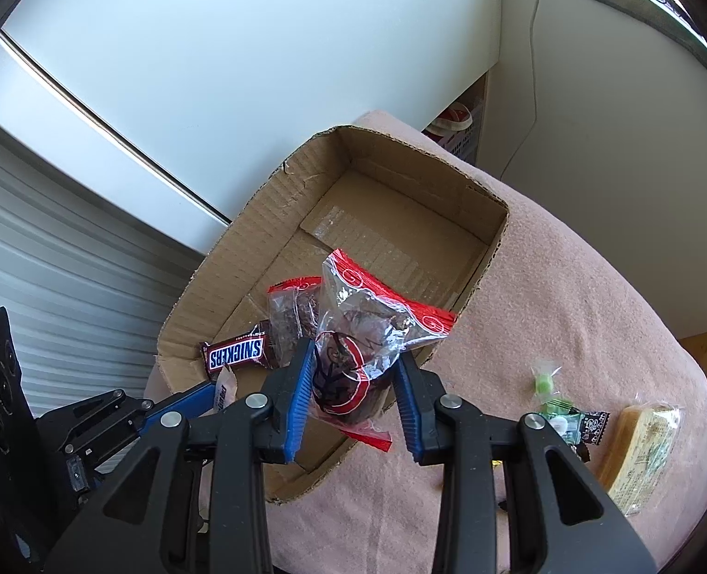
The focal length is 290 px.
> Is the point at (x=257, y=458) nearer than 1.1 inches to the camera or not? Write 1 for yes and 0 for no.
0
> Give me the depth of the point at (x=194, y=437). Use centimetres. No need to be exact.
6 centimetres
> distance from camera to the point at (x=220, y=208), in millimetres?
241 millimetres
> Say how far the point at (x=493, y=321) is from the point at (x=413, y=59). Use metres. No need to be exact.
0.33 metres
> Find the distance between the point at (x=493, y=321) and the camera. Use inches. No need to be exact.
8 inches
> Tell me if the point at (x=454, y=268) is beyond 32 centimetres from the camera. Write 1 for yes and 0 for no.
0
